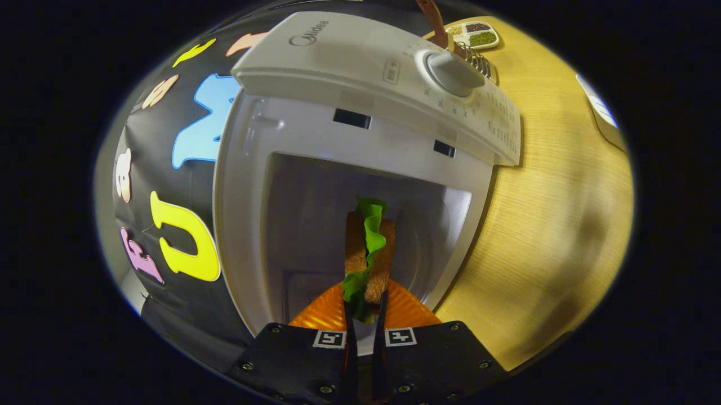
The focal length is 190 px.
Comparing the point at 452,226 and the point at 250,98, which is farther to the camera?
the point at 452,226

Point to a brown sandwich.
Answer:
(369,253)

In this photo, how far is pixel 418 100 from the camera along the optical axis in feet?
0.250

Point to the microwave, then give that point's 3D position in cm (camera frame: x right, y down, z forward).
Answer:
(360,129), at (-0.1, -5.2, 9.8)

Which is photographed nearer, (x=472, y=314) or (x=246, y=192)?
(x=246, y=192)

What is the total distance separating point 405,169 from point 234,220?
0.387 feet

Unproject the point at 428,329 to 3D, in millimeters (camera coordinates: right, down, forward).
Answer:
(31, 65, 60)

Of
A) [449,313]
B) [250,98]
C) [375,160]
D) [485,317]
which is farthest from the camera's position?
[449,313]

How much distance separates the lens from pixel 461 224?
0.162 m

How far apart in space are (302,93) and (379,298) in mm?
145

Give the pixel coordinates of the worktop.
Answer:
(552,225)

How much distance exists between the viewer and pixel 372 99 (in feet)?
0.260

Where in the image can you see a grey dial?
(450,73)

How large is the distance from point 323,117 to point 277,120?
0.026 meters

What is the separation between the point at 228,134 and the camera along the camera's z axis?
0.069 m

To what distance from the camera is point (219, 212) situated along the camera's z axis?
8.2 centimetres

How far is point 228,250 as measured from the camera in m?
0.091

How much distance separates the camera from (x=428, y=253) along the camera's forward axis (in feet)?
0.641

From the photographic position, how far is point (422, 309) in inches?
3.35

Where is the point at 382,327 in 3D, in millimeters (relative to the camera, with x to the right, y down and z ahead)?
(10, 69, 70)
